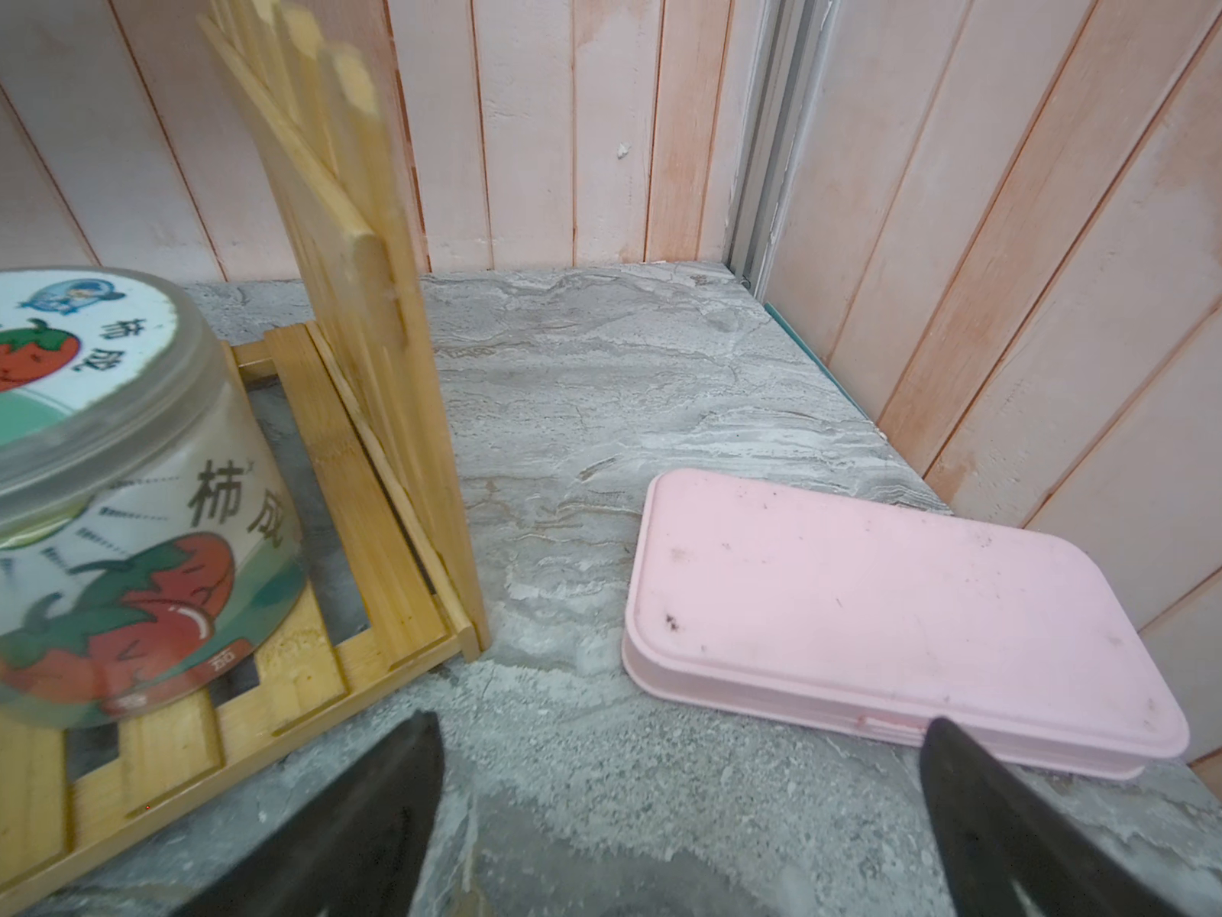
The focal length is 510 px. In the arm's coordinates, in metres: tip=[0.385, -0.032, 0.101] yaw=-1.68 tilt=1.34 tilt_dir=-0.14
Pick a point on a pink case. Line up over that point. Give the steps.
Pink case: at (889, 611)
Going straight down, the gripper lands at: (648, 884)
Error right in the image ≈ 0.088 m
Error up in the image ≈ 0.076 m
Image right, in the arm's axes = (cos(yaw), sin(yaw)) = (cos(-1.68), sin(-1.68)) = (-0.109, -0.994)
Image up, in the arm's axes = (-sin(yaw), cos(yaw)) = (0.994, -0.109)
Move = error right × image right + error up × image up = 0.088 × (-0.109, -0.994) + 0.076 × (0.994, -0.109) = (0.066, -0.096) m
Goal = tip + move = (0.385, -0.032) + (0.066, -0.096) = (0.451, -0.128) m
Length of the move = √(0.066² + (-0.096)²) = 0.116 m
Lined up before the move (within 0.02 m)? 0.116 ≥ 0.02, so no
